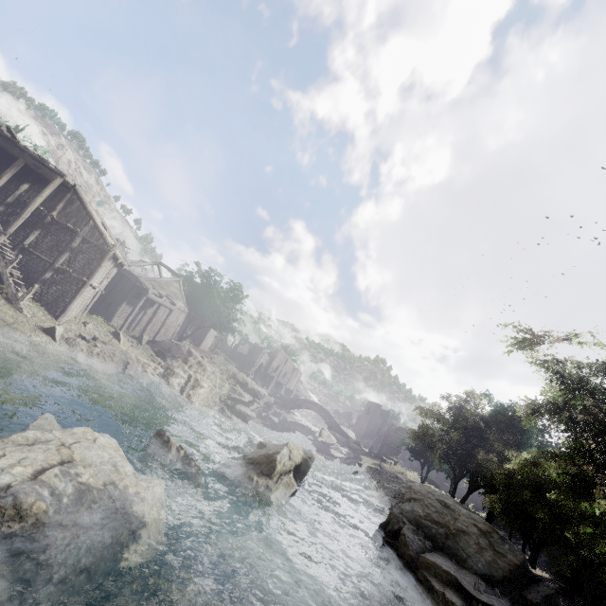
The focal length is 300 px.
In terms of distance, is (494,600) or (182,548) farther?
(494,600)

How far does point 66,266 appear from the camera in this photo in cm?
2298

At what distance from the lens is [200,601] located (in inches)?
322

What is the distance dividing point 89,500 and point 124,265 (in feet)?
75.1

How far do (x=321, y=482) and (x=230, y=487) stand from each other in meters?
13.7

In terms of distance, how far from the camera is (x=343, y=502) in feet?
73.4

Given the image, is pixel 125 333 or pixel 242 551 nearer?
pixel 242 551

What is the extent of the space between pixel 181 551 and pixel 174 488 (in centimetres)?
359

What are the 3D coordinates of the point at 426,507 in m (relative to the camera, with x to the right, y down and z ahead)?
(7.47, 12.40, 18.33)

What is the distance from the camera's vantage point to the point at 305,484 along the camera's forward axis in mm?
22828

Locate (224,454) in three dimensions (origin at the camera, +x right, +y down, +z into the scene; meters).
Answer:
(-5.45, 10.61, 21.16)

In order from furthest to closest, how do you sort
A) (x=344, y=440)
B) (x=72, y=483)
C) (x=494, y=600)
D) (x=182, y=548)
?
(x=344, y=440), (x=494, y=600), (x=182, y=548), (x=72, y=483)

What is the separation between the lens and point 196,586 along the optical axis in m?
8.73

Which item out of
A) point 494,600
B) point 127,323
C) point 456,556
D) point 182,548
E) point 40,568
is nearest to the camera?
point 40,568

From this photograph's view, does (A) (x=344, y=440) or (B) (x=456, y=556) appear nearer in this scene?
(B) (x=456, y=556)

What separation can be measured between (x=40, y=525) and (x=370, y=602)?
1129 centimetres

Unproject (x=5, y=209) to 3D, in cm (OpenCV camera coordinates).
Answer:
(-2161, -677, 2198)

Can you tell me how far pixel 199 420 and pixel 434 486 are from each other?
135 feet

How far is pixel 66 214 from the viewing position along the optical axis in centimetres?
2347

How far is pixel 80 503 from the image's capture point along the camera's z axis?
7691 millimetres

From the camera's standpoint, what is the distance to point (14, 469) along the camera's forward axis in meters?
7.11

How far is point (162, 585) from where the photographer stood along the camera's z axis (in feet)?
26.8

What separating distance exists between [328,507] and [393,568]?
6.63 meters
